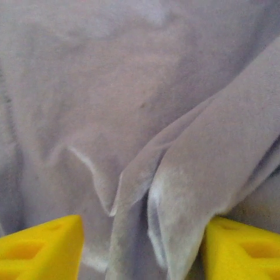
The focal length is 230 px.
The camera's distance to the spot at x=120, y=18 is greater than its distance to the spot at x=196, y=178 by 5.3 cm.
The t-shirt at pixel x=131, y=87 sits 12.6 cm from the camera.
As for the spot at x=84, y=83 and the spot at x=275, y=247, the farther away is the spot at x=84, y=83.
The segment joining the spot at x=120, y=18 and the t-shirt at pixel x=131, y=87 has a length of 4.3 cm.
